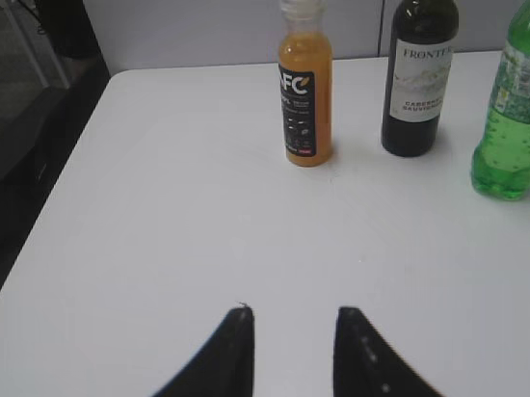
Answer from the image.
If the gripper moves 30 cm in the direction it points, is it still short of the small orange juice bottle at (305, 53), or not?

yes

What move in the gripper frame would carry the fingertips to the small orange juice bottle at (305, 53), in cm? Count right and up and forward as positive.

+1.5, +6.2, +35.5

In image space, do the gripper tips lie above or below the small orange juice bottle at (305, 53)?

below

